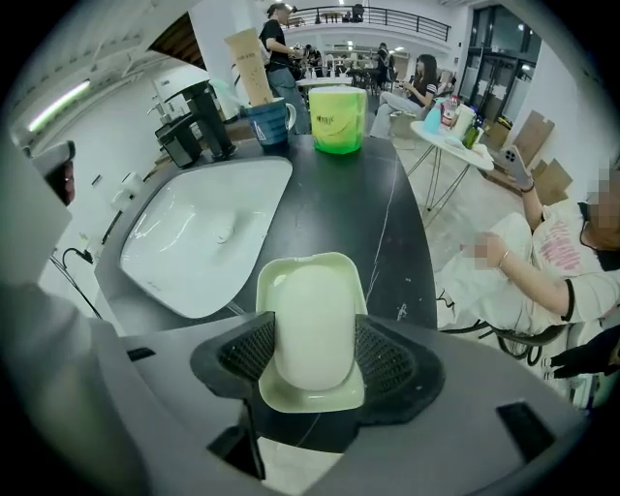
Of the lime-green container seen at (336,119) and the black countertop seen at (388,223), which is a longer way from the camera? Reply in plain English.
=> That's the lime-green container.
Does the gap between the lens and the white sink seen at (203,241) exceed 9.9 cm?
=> yep
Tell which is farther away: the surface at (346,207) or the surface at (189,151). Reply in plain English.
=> Probably the surface at (189,151).
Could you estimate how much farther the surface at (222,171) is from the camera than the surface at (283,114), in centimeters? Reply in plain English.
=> Depth difference is 3.8 cm.
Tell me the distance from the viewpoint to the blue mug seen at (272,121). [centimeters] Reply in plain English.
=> It's about 22.1 cm away.
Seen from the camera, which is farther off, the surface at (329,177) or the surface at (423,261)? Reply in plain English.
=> That would be the surface at (329,177).
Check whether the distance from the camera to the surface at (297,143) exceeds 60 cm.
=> nope
